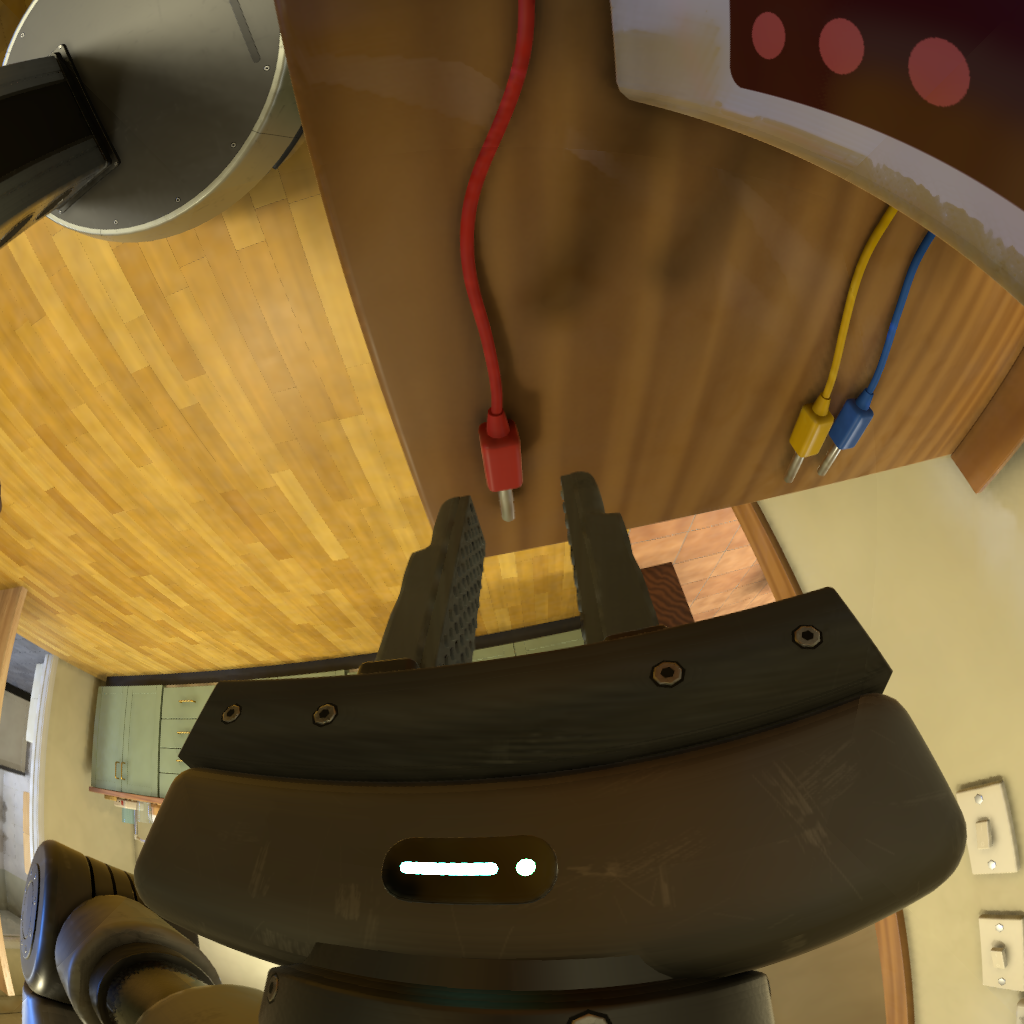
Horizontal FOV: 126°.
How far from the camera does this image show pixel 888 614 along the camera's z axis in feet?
1.388

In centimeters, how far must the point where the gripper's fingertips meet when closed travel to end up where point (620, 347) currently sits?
7.2

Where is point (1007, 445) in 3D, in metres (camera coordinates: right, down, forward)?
(0.402, -0.054, 0.219)

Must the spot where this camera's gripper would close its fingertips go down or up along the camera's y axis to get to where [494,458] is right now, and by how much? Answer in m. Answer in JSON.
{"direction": "up", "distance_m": 0.020}

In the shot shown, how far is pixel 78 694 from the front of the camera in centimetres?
209.9

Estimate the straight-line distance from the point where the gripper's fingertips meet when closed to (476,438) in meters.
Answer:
0.049

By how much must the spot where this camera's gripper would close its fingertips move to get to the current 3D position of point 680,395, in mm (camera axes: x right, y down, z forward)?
(69, -50, 34)

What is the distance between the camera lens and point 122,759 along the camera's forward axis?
193.4cm

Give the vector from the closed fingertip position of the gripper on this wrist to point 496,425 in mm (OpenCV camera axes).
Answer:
(-9, -31, 16)

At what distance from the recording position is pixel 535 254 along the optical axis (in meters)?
0.127

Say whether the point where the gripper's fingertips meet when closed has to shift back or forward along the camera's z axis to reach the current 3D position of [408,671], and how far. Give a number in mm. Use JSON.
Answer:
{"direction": "back", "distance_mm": 85}

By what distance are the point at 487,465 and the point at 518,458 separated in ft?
0.041

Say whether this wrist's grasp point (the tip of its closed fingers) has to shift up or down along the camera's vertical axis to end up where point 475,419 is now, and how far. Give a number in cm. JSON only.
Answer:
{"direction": "up", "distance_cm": 3.6}

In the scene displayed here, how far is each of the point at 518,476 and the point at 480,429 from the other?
25 millimetres

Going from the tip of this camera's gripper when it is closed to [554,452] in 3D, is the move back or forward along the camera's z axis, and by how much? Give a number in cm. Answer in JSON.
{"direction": "forward", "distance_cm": 5.1}

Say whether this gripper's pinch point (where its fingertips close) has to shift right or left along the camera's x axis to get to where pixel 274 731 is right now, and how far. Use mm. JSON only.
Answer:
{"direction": "left", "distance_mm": 40}

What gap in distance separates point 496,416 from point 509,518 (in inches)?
2.58

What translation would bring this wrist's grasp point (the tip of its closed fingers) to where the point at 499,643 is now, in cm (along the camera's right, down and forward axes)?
(-7.0, 70.8, 228.1)

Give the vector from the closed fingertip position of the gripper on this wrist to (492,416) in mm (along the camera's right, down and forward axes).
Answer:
(-10, -34, 14)

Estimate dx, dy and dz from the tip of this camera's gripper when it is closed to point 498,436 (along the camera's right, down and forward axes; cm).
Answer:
(-0.8, -2.8, 2.0)
